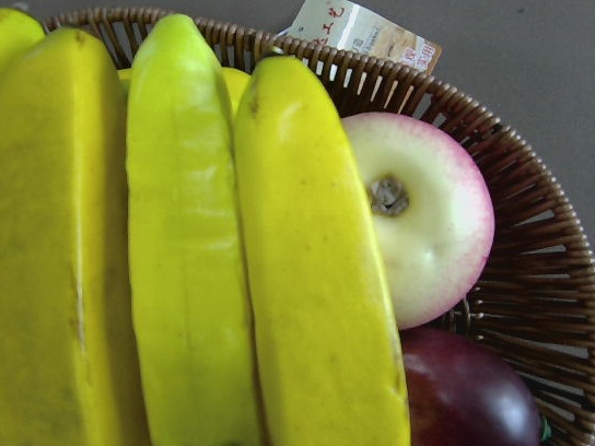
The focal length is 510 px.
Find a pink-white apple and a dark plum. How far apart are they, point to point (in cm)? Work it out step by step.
Pink-white apple: pixel (422, 209), depth ≈ 16.3 cm
Dark plum: pixel (466, 405), depth ≈ 17.2 cm
Gap across the image ≈ 6.9 cm
Depth gap = 17.2 − 16.3 = 0.9 cm
Distance = √(gap across the image² + depth gap²) = √(6.9² + 0.9²) = 7.0 cm
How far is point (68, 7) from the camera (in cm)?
27.4
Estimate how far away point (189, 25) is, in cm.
15.8
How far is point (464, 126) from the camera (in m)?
0.20
